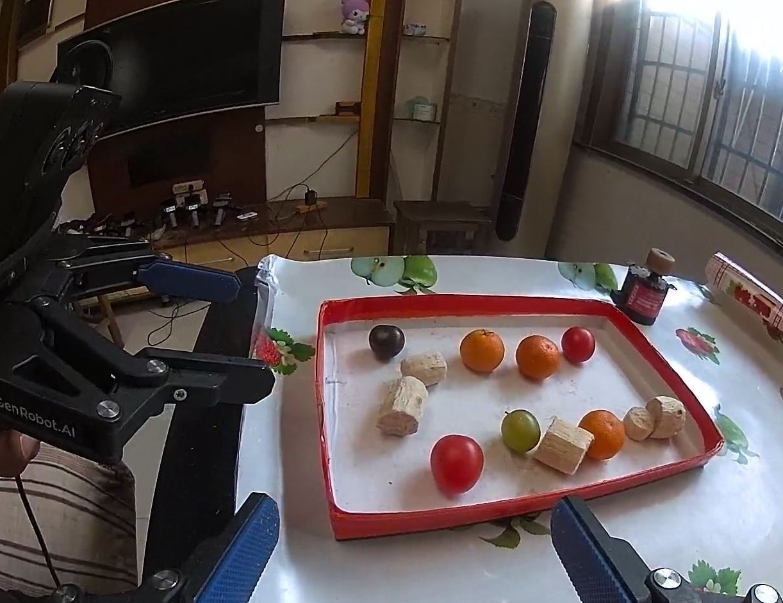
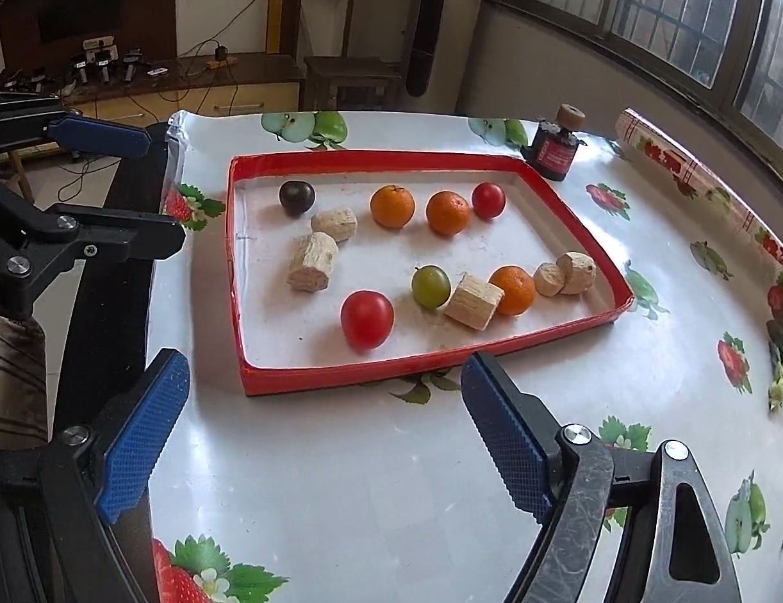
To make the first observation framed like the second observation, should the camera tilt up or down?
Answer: Down.
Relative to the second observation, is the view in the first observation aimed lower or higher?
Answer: Higher.
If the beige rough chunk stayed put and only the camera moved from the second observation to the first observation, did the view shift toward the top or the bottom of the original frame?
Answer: The top.
